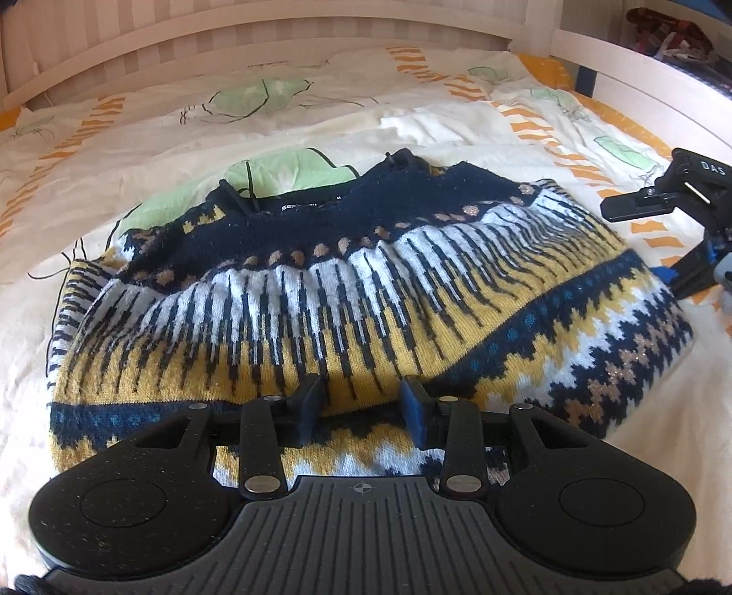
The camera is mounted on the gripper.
Q1. Q: distance between the white slatted headboard @ (229, 35) and the white sheet @ (138, 151)?
A1. 644 millimeters.

Q2. Could you estimate how far the point at (195, 386) is from the camera?
A2. 132 millimeters.

Q3. From the camera, how far is the white slatted headboard @ (229, 35)?
A3. 707 millimeters.

Q4. The white sheet @ (138, 151) — depth?
A4. 389 millimeters.

Q5. The point at (307, 467) is how far from the camera?
A5. 120 millimeters.

